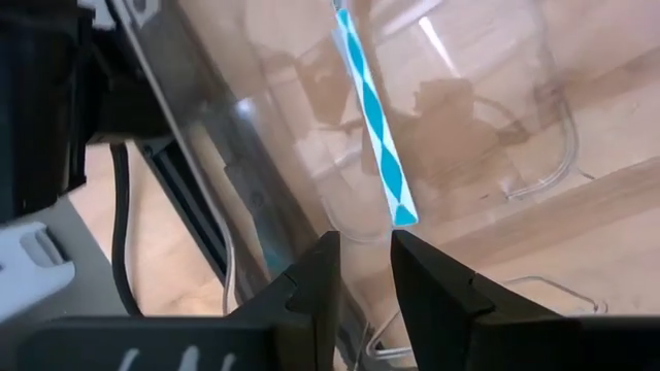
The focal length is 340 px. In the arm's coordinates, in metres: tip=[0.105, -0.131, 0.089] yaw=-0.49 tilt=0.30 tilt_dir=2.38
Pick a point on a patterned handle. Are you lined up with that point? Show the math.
Patterned handle: pixel (395, 183)
Going straight down, the gripper lands at: (395, 180)
Gap right in the picture ≈ 0.000 m
Gap up in the picture ≈ -0.002 m
Picture right, in the arm's axes = (cos(yaw), sin(yaw)) = (cos(-0.49), sin(-0.49)) = (0.882, -0.471)
Picture up, in the arm's axes = (-sin(yaw), cos(yaw)) = (0.471, 0.882)
Move = gap right * picture right + gap up * picture up = 0.000 * (0.882, -0.471) + (-0.002) * (0.471, 0.882) = (-0.001, -0.002) m
Target = tip + move = (0.105, -0.131) + (-0.001, -0.002) = (0.104, -0.133) m
Length of the move = sqrt((-0.001)^2 + (-0.002)^2) = 0.002 m
Lined up (within 0.02 m)? 0.002 < 0.02, so yes
